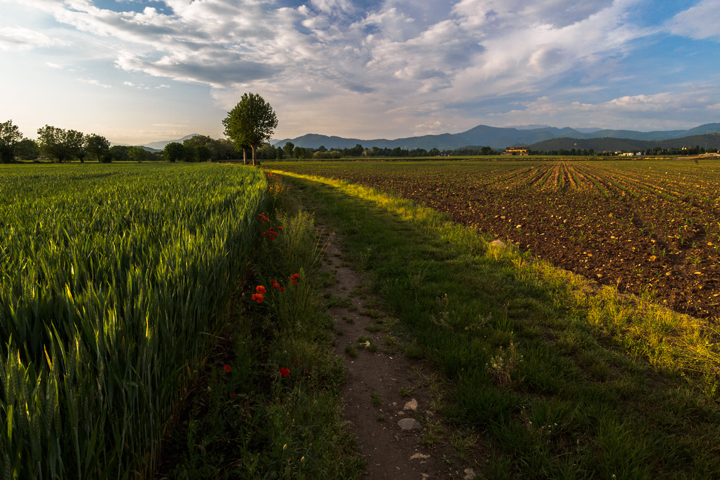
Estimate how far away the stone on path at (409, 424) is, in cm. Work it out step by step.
Edges: (398, 426), (419, 422)
True span ≈ 20.8 cm
Apparent span = √((419 - 398)² + (426 - 422)²) = 21 px
Focal length ≈ 300 px
Distance = focal length × true span / apparent span = 300 × 20.8 / 21 = 297.1 cm
